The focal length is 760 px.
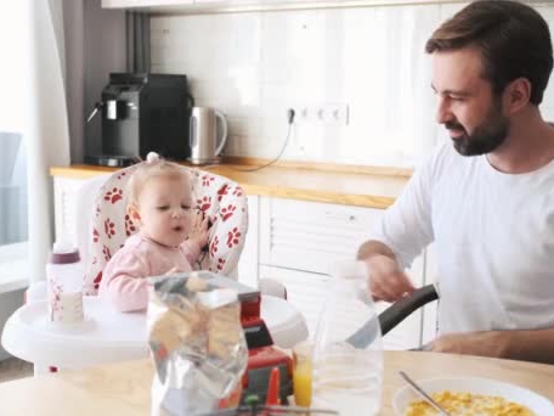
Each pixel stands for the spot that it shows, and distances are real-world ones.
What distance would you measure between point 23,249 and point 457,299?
8.24 feet

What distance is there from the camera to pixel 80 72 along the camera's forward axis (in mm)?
3505

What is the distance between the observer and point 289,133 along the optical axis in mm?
3458

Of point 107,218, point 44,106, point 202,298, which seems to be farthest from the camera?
point 44,106

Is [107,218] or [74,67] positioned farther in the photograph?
[74,67]

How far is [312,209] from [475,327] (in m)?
1.09

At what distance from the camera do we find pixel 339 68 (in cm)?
328

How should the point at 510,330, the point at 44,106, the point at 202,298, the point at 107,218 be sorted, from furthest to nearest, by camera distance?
the point at 44,106, the point at 107,218, the point at 510,330, the point at 202,298

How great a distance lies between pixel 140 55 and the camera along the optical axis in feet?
12.7

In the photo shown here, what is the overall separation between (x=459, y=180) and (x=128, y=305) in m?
0.81

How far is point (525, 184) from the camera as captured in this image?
5.45 feet

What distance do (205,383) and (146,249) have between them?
3.13ft

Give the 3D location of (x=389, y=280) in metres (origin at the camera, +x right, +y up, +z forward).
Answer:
(0.23, -0.15, 1.59)

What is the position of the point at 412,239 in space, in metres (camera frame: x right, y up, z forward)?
(0.34, -0.08, 1.95)

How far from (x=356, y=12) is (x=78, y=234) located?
1723 mm

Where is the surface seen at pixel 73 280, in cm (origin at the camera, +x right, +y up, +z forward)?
(-42, -15, 157)

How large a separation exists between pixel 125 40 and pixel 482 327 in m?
2.64

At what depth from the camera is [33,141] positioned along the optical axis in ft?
10.8

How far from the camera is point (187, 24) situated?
12.2ft

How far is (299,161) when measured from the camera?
345 centimetres

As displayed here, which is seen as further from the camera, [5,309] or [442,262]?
[5,309]

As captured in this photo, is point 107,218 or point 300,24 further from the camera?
point 300,24

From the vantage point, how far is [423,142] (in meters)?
3.09
